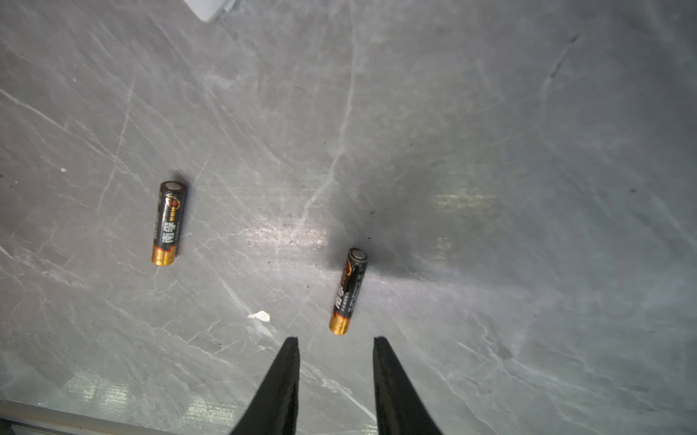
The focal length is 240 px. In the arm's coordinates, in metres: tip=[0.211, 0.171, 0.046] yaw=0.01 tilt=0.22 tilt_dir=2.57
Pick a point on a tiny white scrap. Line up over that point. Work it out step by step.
Tiny white scrap: at (259, 316)
Where the gripper would land: (347, 303)
Gap right in the picture ≈ -0.052 m
Gap up in the picture ≈ -0.022 m
Picture right, in the arm's axes = (cos(yaw), sin(yaw)) = (cos(0.01), sin(0.01)) = (1.000, 0.010)
Picture up, in the arm's axes = (-sin(yaw), cos(yaw)) = (-0.010, 1.000)
Move = gap right * picture right + gap up * picture up = -0.052 * (1.000, 0.010) + (-0.022) * (-0.010, 1.000) = (-0.052, -0.023) m
Target = tip + move = (0.211, 0.171) + (-0.052, -0.023) = (0.159, 0.148) m
Distance to move = sqrt((-0.052)^2 + (-0.023)^2) = 0.057 m
Lined up before moving (within 0.02 m)? 0.057 >= 0.02, so no
